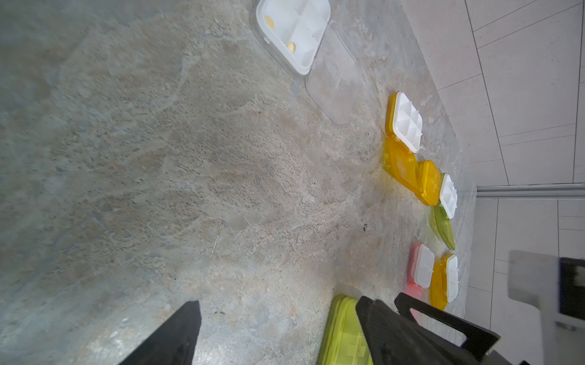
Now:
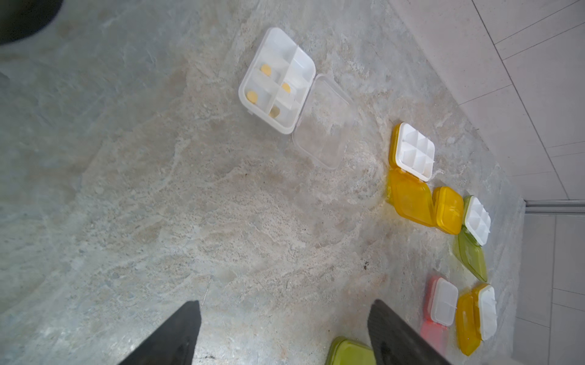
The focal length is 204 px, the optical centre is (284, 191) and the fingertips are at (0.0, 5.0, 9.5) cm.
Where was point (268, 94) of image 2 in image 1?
[285, 26]
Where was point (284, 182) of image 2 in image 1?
[296, 129]
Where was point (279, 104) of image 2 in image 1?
[296, 40]
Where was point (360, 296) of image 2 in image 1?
[360, 257]
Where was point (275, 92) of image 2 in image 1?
[294, 24]
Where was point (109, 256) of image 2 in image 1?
[98, 181]
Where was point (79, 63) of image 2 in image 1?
out of view
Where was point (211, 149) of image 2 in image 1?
[223, 75]
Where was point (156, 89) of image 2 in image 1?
out of view
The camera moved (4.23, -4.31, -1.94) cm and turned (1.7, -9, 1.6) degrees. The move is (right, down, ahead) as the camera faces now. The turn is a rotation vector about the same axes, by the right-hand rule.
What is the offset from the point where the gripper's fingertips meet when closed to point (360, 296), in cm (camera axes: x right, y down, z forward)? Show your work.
Match in image 1: (360, 257)
Lens distortion: small
With the camera's turn undone = (360, 257) rotated by (-1.7, 9, -1.6) degrees = (402, 266)
Parallax in x = 402 - 360 = 42 px
Pixels from centre = 402 - 284 = 118 px
Depth = (focal length × move right - pixels from centre × move ahead) / parallax = (204 × 4.23 - 118 × (-1.94)) / 42 = (862.92 - (-228.92)) / 42 = 1091.84 / 42 = 26.0 cm
Right of the camera ≈ 9.8 cm
Down from the camera ≈ 12.5 cm
From the fingertips = (right, down, depth) - fingertips = (9.8, 12.5, 26.0) - (0.0, 5.0, 9.5) = (9.8, 7.5, 16.5) cm
Between the fingers? no
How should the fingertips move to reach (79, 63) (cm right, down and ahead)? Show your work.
Match in image 1: out of view, so can't triangulate
Depth by eye ≈ 14.6 cm
Right of the camera ≈ -14.6 cm
Down from the camera ≈ -8.7 cm
From the fingertips = (right, down, depth) - fingertips = (-14.6, -8.7, 14.6) - (0.0, 5.0, 9.5) = (-14.6, -13.7, 5.1) cm
Between the fingers? no
